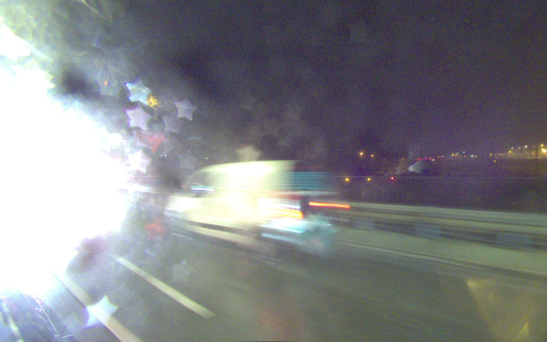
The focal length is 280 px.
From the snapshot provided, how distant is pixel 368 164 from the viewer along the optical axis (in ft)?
91.8

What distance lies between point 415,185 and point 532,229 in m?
3.94

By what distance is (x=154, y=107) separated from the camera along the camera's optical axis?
8.80 feet

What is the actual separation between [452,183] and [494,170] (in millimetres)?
981

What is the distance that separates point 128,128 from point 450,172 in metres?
77.0

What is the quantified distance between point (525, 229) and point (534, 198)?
2988 millimetres

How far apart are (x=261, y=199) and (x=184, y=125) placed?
241 feet

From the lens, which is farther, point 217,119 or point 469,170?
point 217,119

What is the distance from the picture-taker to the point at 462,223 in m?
4.94

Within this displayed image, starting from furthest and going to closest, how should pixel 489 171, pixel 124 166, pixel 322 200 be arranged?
pixel 124 166, pixel 489 171, pixel 322 200

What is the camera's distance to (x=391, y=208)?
19.4ft

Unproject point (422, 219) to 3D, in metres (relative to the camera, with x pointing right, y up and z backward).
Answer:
(2.95, -0.92, -5.46)

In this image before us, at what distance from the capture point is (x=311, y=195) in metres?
4.00

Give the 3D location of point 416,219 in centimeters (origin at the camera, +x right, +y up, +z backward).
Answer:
(288, -93, -556)

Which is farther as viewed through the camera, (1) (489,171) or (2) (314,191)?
(1) (489,171)

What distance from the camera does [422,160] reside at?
62961 mm

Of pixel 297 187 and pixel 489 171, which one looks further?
pixel 489 171

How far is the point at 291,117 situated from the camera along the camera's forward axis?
4474mm

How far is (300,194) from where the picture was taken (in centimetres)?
410

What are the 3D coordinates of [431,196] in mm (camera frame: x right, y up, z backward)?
(4608, -737, -8069)

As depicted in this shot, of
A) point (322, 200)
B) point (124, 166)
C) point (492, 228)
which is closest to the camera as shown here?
point (322, 200)

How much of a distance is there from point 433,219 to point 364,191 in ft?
5.19

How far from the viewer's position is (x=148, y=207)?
13615mm
